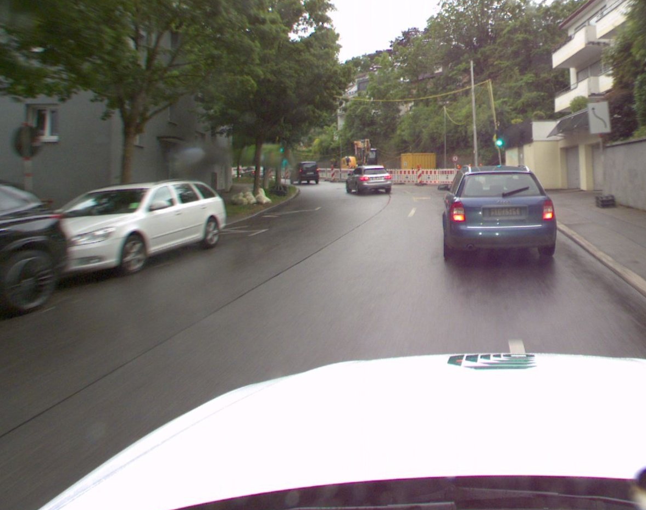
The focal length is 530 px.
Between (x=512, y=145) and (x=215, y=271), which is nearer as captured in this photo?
(x=215, y=271)

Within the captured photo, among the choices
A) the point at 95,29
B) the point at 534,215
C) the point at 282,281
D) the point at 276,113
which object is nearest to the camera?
the point at 534,215

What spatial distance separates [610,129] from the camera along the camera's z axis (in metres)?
12.9

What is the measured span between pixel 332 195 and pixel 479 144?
490 inches

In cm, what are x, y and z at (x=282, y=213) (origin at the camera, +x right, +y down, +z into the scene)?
(-125, -149, 2038)

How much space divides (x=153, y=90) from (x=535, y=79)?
92.8 feet

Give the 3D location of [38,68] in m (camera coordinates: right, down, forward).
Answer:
(-4.88, -3.41, 11.07)

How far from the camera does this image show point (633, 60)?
13.3 meters

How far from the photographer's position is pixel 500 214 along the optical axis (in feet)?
22.4

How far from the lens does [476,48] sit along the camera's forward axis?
48.9 metres

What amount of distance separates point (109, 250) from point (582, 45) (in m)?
24.6

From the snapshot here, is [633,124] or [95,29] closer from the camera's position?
[95,29]

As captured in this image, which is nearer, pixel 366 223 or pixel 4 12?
pixel 4 12

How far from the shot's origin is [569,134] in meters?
22.0

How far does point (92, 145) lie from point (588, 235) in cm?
1656

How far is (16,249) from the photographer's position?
765 cm

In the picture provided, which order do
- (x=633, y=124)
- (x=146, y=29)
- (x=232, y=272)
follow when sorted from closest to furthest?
(x=232, y=272) → (x=146, y=29) → (x=633, y=124)

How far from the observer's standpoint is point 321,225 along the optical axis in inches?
559

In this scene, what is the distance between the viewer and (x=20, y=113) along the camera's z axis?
20.1 m

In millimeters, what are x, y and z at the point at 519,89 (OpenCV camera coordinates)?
(13949, -11522, 35446)

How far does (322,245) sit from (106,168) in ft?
39.3

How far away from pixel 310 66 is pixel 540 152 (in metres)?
11.6

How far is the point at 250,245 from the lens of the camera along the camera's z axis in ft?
38.8
